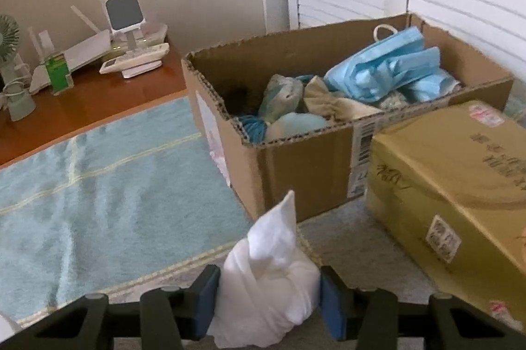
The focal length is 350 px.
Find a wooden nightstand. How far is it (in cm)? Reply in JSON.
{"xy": [97, 100], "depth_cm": 50.6}
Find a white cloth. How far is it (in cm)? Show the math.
Pixel: (269, 284)
Opposite edges: (234, 246), (302, 321)
Size in pixels = sqrt((302 - 234)**2 + (321 - 246)**2) = 101 px
Real size ~ 4.1 cm
Depth = focal length * real size / size in pixels = 350 * 4.1 / 101 = 14.2 cm
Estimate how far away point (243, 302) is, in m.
0.13
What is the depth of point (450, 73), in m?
0.27
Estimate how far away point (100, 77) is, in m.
0.58
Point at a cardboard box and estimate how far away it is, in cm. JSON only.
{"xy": [509, 230], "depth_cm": 11.5}
